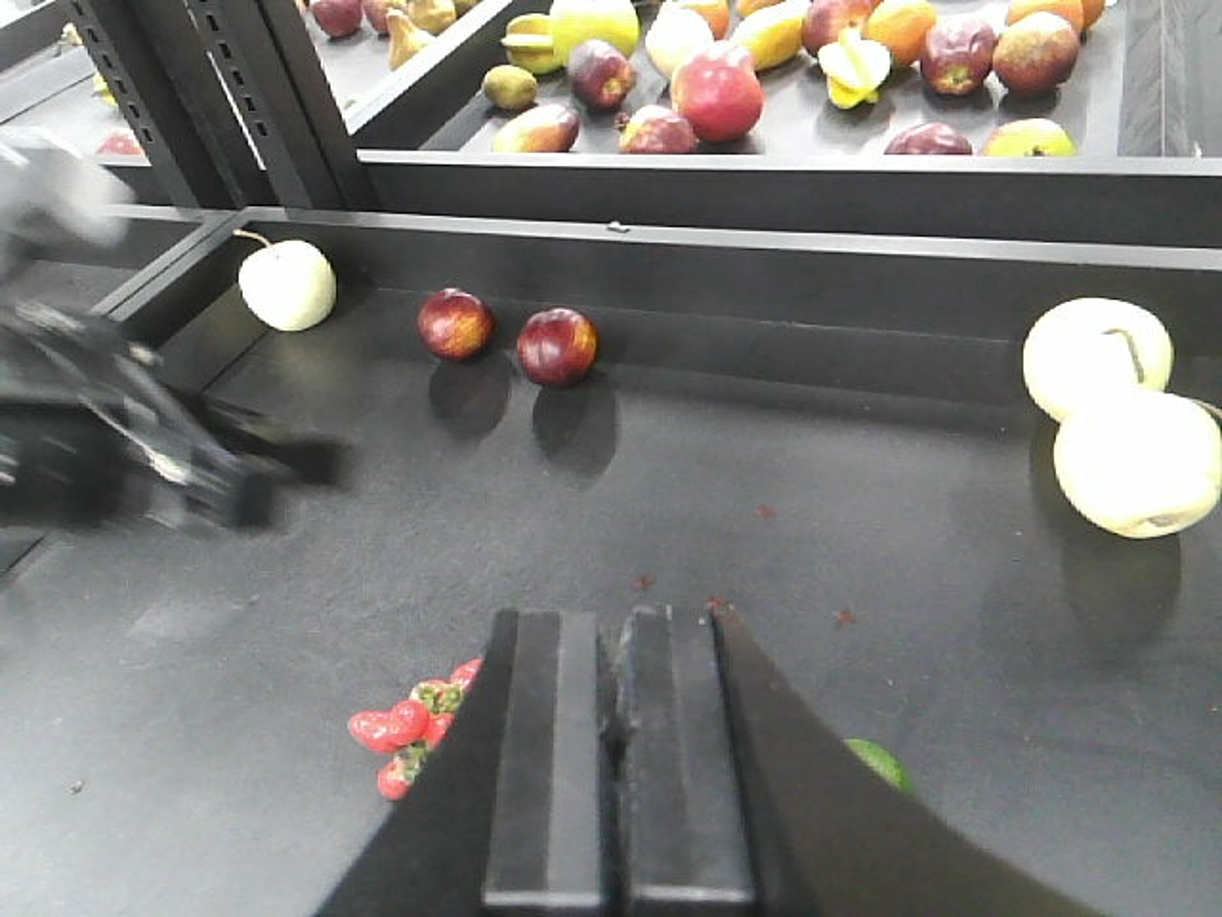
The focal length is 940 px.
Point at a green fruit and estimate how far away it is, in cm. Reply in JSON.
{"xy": [510, 86], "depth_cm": 117.2}
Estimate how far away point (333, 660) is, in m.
0.59
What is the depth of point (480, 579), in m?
0.62
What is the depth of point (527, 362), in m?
0.73
